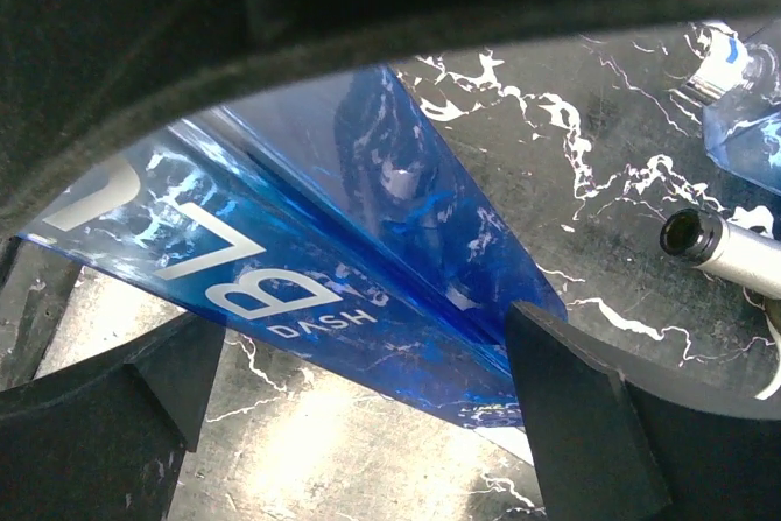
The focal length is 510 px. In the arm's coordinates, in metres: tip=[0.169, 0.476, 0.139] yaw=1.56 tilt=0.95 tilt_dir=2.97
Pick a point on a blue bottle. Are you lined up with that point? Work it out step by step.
Blue bottle: at (294, 212)
Where the gripper would land if lowered vertically: (362, 311)
Error right in the picture ≈ -0.025 m
Error up in the picture ≈ 0.021 m
Picture right, in the arm's axes = (cos(yaw), sin(yaw)) = (cos(1.56), sin(1.56)) = (0.011, 1.000)
Picture up, in the arm's axes = (-sin(yaw), cos(yaw)) = (-1.000, 0.011)
Move = error right × picture right + error up × picture up = -0.025 × (0.011, 1.000) + 0.021 × (-1.000, 0.011) = (-0.021, -0.025) m
New position = tip + move = (0.169, 0.476) + (-0.021, -0.025) = (0.148, 0.451) m
Distance to move = √((-0.021)² + (-0.025)²) = 0.033 m
Lined up (within 0.02 m)? 0.033 ≥ 0.02, so no
